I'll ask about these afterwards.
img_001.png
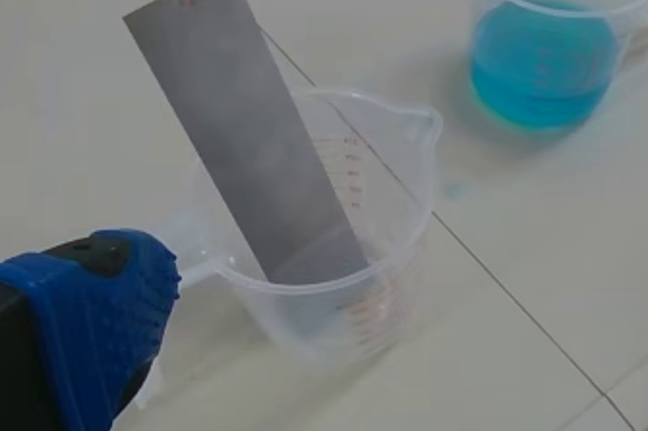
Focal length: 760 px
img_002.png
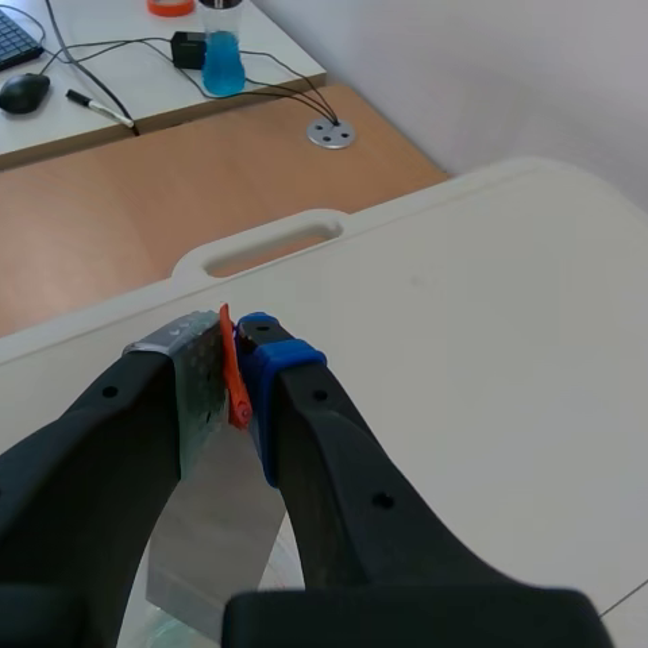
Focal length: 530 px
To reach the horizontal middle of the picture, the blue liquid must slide right.
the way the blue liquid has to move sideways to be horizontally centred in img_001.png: left.
